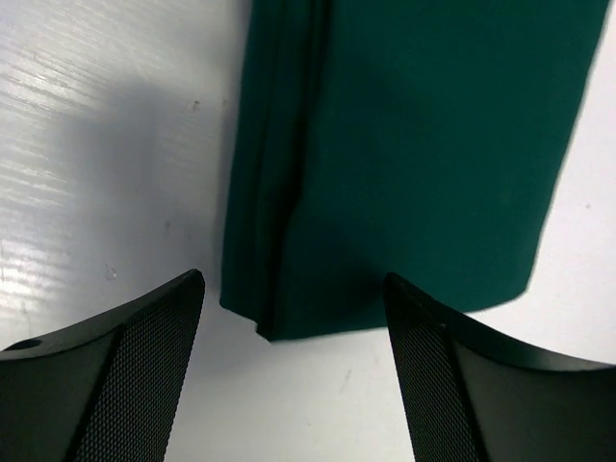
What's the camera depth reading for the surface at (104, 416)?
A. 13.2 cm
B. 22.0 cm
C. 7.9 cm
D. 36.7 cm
C
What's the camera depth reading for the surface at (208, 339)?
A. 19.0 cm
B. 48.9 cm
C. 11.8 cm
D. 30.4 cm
A
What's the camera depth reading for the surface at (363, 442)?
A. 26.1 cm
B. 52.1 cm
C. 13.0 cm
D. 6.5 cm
A
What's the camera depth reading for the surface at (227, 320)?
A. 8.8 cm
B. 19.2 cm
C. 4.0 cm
B
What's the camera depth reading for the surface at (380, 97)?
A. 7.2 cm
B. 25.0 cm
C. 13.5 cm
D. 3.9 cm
C
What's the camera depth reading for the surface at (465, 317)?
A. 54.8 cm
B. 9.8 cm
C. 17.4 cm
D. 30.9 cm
B
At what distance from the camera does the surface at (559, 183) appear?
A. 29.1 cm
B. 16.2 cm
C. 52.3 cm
A
